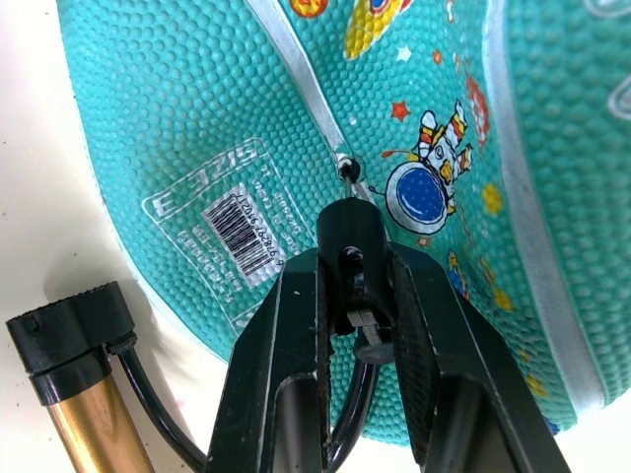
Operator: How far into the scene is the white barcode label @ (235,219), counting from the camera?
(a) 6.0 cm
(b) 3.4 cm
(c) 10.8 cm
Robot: (c)
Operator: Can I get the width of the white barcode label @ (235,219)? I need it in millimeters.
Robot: 14 mm
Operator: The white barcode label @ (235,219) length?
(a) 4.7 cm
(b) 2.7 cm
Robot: (b)
